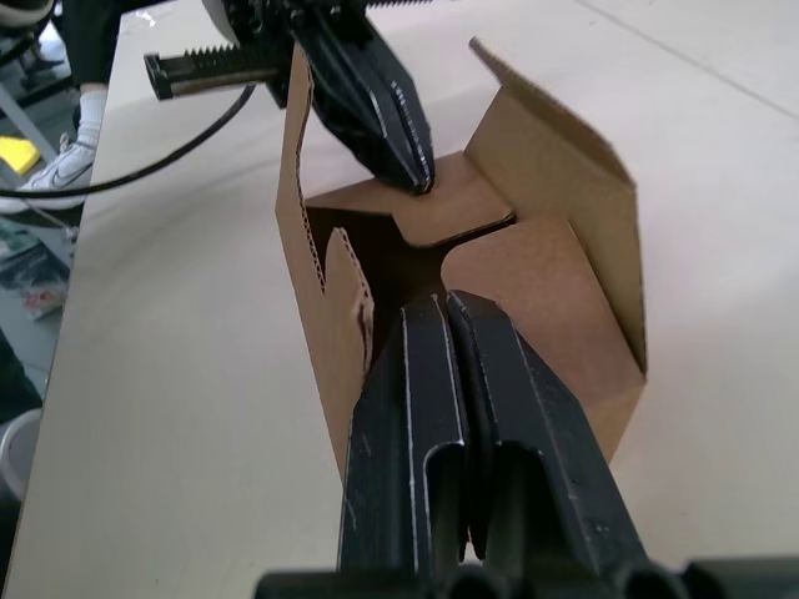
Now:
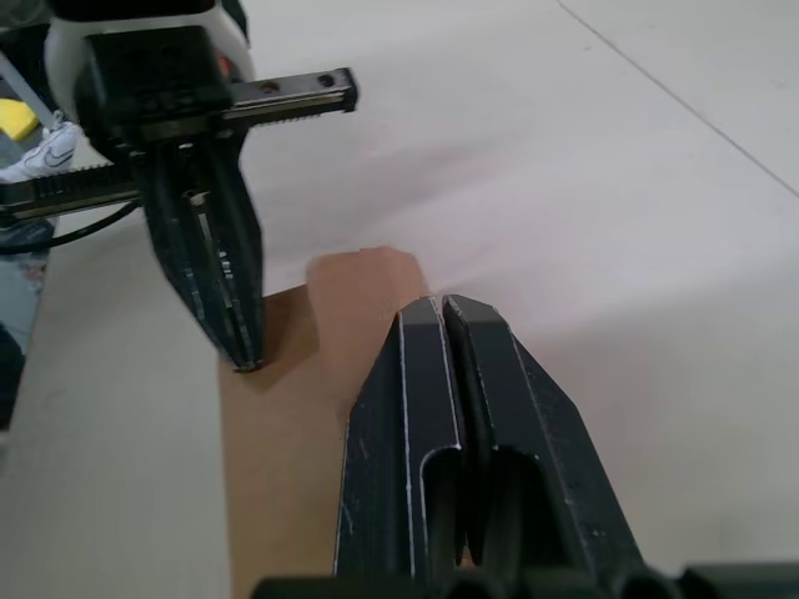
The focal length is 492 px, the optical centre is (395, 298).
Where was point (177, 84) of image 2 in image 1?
out of view
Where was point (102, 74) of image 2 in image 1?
out of view
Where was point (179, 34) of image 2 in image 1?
out of view
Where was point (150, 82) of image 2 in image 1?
out of view
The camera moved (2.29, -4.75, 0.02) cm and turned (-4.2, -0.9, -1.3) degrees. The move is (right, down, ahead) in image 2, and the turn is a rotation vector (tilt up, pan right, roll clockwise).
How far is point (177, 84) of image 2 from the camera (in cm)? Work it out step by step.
Match in image 1: out of view, so can't triangulate
Depth by eye ~ 13.7 cm
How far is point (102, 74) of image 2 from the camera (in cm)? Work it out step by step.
Match in image 1: out of view, so can't triangulate
Depth by eye ~ 13.1 cm
